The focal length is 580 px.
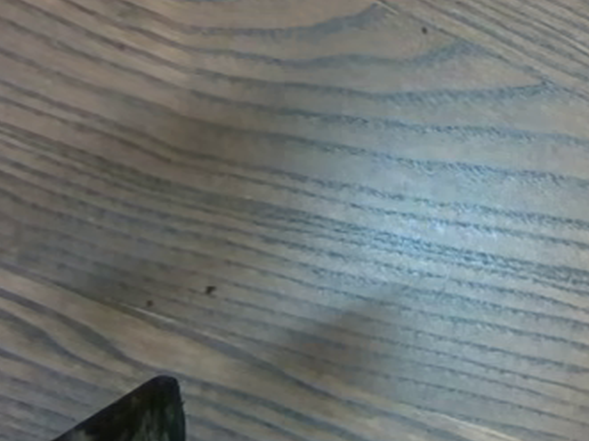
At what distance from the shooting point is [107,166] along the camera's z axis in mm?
188

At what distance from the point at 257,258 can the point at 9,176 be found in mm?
76

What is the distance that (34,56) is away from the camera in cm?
18.9

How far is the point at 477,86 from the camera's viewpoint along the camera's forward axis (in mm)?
191

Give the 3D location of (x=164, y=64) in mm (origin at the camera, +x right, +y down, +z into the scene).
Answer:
(-39, -49, 190)

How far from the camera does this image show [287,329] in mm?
186

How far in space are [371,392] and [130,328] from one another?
7.6 cm

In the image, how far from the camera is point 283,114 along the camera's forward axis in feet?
0.621

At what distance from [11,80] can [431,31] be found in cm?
13.2

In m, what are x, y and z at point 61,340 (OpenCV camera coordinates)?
(-0.067, 0.035, 0.185)

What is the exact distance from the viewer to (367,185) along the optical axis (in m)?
0.189

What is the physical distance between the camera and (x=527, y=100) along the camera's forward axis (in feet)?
0.626

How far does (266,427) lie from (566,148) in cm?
13.7

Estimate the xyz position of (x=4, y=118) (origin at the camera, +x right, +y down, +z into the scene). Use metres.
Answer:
(-0.084, -0.031, 0.188)

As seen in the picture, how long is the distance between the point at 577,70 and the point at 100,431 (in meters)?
0.186

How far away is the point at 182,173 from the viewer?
0.188 meters

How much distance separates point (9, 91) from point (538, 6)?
6.84 inches

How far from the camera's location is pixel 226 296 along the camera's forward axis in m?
0.186
